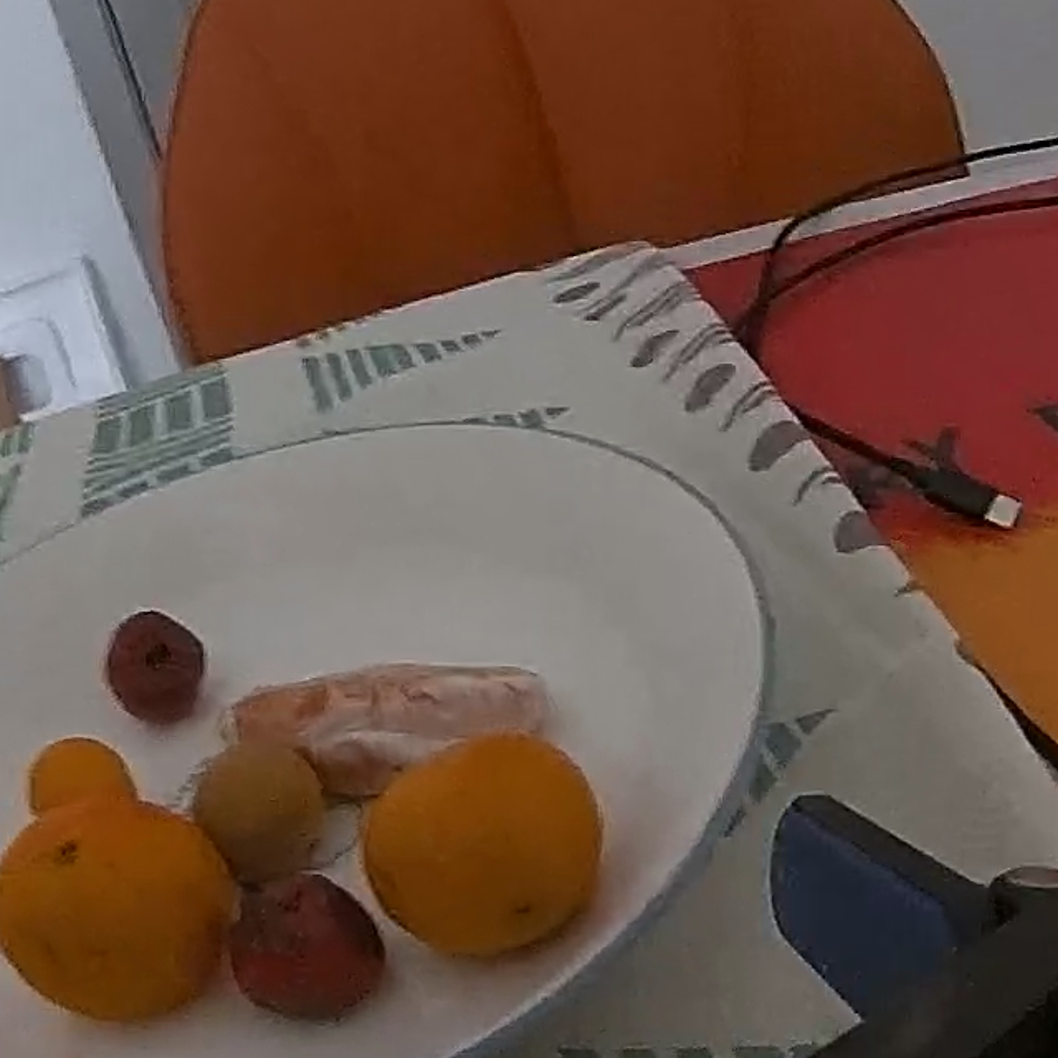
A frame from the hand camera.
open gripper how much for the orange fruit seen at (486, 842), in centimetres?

3.7 centimetres

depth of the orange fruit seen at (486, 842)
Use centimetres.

18.2 centimetres

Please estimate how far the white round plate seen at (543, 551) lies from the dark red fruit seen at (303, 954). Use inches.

4.3 inches

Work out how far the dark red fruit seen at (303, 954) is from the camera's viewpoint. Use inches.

7.4 inches

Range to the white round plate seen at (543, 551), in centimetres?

26.3 centimetres

